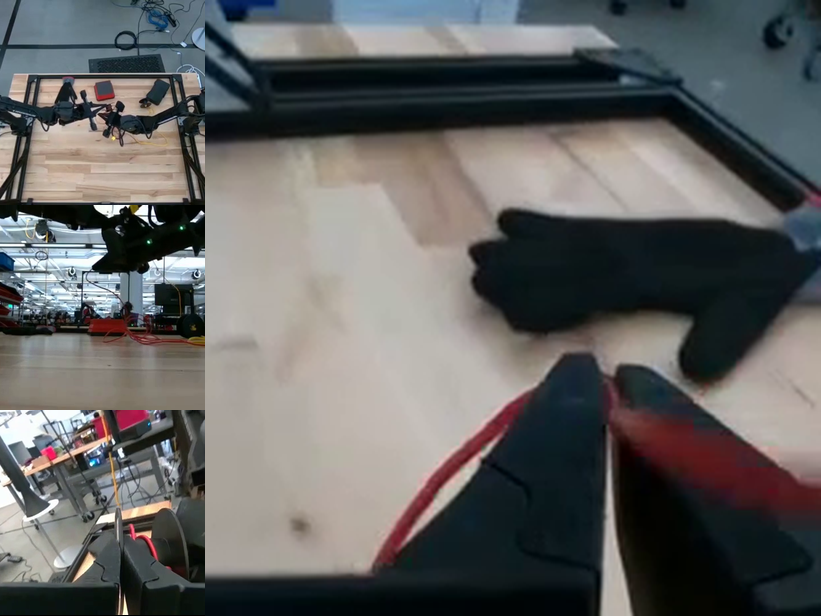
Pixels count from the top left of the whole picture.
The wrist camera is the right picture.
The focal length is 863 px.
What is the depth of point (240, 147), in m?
0.48
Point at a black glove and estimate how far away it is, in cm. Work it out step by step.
Position in the image: (663, 277)
Endpoints: (471, 253), (780, 314)
Size in pixels = √((780 − 471)² + (314 − 253)²) = 315 px
True size ≈ 15.0 cm
Depth = focal length × true size / size in pixels = 863 × 15.0 / 315 = 41.1 cm
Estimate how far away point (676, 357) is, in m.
0.37
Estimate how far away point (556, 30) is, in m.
0.73
